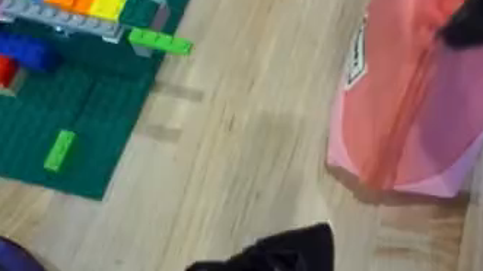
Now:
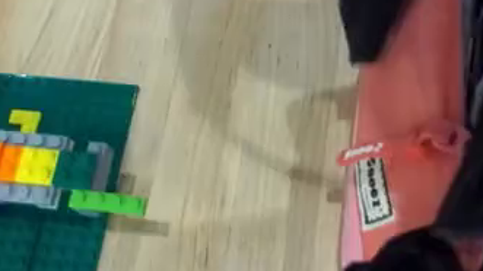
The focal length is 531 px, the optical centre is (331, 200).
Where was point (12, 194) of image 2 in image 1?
[84, 23]
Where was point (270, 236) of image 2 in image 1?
[288, 115]
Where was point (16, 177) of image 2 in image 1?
[90, 10]
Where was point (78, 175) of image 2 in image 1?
[140, 16]
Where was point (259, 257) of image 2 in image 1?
[276, 129]
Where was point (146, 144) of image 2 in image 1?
[195, 29]
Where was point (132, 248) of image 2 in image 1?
[169, 108]
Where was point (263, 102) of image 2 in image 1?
[299, 10]
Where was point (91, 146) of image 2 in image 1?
out of view
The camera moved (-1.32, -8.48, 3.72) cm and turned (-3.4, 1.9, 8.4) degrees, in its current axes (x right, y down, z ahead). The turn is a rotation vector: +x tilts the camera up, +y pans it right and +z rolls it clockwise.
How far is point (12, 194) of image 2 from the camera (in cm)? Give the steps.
Same point in image 1: (84, 23)
Lens distortion: small
Corrected for the turn = (84, 23) rotated by (3.4, -1.9, -8.4) degrees = (30, 25)
Disparity in y = 25 − 194 = -169 px
Pixels from centre = 25 − 200 = -175 px
Depth = (focal length × move down − pixels from centre × move ahead) ÷ disparity = (531 × (-8.48) − (-175) × 3.72) ÷ (-169) = (-4502.88 − (-651)) ÷ (-169) = -3851.88 ÷ (-169) = 22.8 cm
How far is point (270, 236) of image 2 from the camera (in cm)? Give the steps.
Same point in image 1: (288, 115)
Lens distortion: small
Corrected for the turn = (288, 115) rotated by (3.4, -1.9, -8.4) degrees = (255, 91)
Disparity in y = 91 − 236 = -145 px
Pixels from centre = 91 − 200 = -109 px
Depth = (focal length × move down − pixels from centre × move ahead) ÷ disparity = (531 × (-8.48) − (-109) × 3.72) ÷ (-145) = (-4502.88 − (-405.48)) ÷ (-145) = -4097.4 ÷ (-145) = 28.3 cm
